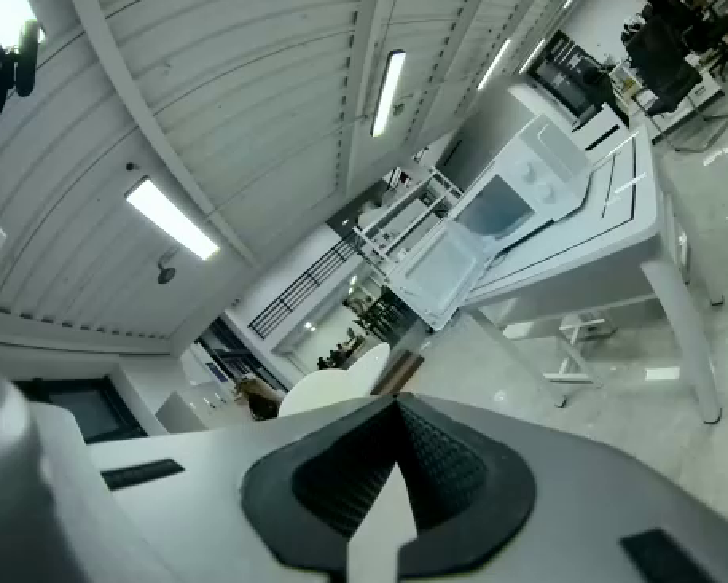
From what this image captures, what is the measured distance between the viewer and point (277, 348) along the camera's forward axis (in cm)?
456.2

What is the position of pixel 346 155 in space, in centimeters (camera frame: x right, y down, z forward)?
(-29.1, -196.9, 320.3)

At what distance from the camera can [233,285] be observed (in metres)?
3.57

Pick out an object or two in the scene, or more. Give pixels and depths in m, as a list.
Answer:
- dish (335, 386): 0.189 m

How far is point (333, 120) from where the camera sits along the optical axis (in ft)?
8.38

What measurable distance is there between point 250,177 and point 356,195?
2.08 metres

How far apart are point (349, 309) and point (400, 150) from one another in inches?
125.20

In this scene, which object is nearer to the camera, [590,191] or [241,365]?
[590,191]

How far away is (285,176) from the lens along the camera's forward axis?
9.188ft

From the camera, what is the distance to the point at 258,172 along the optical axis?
2.42 meters

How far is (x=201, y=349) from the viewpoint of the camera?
170.54 inches

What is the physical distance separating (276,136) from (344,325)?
3.27 metres

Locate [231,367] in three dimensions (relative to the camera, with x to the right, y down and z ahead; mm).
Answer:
(-2826, 1615, 4815)

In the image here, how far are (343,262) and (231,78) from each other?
133.16 inches

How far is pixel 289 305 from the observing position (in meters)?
4.54

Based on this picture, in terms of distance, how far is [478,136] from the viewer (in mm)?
3713

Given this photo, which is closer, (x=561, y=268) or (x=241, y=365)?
(x=561, y=268)

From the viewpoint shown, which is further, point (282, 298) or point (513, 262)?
point (282, 298)
